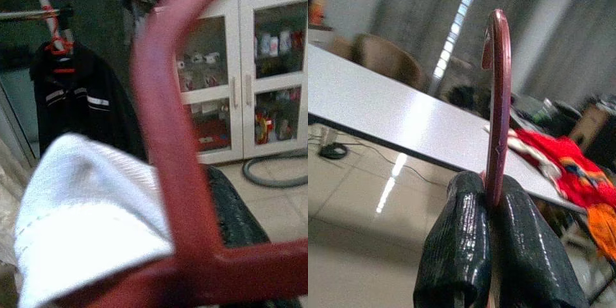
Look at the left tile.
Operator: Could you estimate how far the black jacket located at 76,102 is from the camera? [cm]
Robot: Approximately 77.9 cm.
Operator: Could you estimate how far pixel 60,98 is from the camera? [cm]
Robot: Approximately 78.8 cm.
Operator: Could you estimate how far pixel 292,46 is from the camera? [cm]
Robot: Approximately 123.2 cm.
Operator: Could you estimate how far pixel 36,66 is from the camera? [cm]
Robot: Approximately 78.2 cm.
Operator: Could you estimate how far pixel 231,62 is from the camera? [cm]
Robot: Approximately 124.3 cm.
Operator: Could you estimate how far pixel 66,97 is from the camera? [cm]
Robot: Approximately 78.3 cm.
